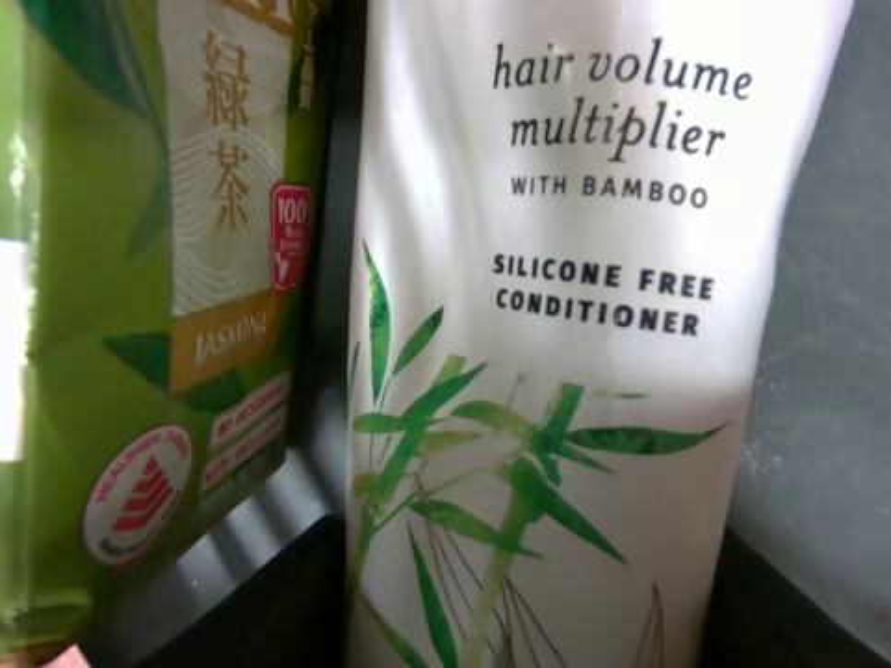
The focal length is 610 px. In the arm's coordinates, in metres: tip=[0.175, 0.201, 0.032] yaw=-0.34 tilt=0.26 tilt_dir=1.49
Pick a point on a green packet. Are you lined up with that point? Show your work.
Green packet: pixel (117, 117)
Where the gripper would land: (505, 507)
Gap right in the image: about -0.031 m
Gap up in the image: about 0.060 m
Image right, in the arm's axes = (cos(yaw), sin(yaw)) = (cos(-0.34), sin(-0.34)) = (0.943, -0.333)
Image up, in the arm's axes = (-sin(yaw), cos(yaw)) = (0.333, 0.943)
Move = gap right * image right + gap up * image up = -0.031 * (0.943, -0.333) + 0.060 * (0.333, 0.943) = (-0.009, 0.067) m
Target = tip + move = (0.175, 0.201) + (-0.009, 0.067) = (0.166, 0.268) m
Distance to move = sqrt((-0.009)^2 + 0.067^2) = 0.068 m
Lined up (within 0.02 m)? 0.068 >= 0.02, so no
